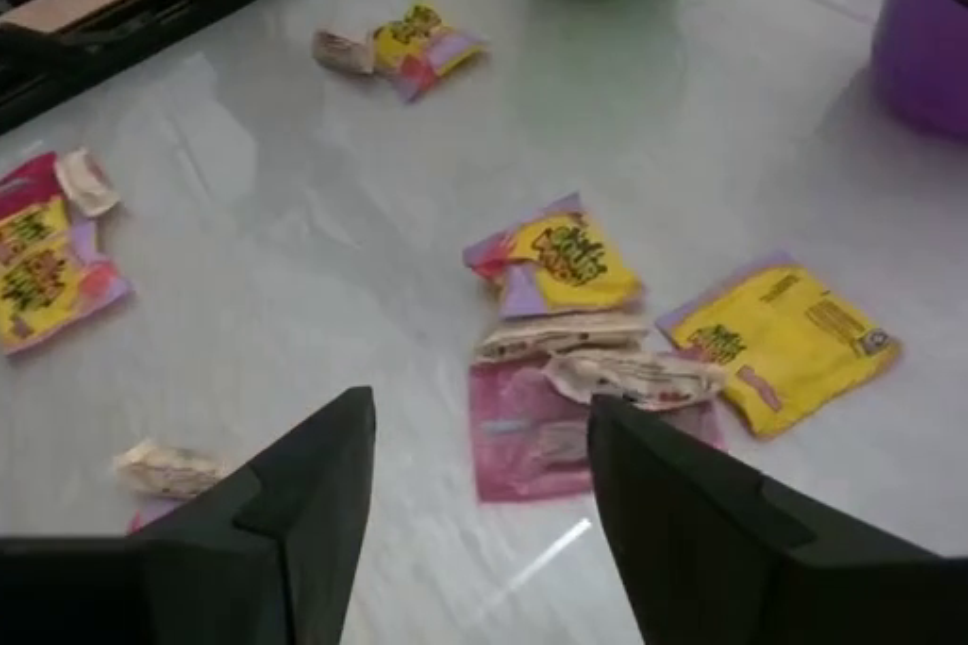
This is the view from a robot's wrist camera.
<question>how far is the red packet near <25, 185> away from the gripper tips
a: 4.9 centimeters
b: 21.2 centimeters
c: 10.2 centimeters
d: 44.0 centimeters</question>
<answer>d</answer>
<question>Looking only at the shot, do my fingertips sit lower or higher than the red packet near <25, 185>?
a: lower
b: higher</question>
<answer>a</answer>
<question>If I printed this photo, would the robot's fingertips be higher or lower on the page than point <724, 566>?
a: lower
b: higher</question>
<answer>b</answer>
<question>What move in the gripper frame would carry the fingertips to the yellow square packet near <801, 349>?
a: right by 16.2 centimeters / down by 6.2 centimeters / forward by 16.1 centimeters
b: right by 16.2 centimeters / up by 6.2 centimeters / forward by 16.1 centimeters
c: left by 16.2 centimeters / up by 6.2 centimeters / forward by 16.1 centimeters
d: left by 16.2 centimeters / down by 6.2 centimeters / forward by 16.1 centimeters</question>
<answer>a</answer>
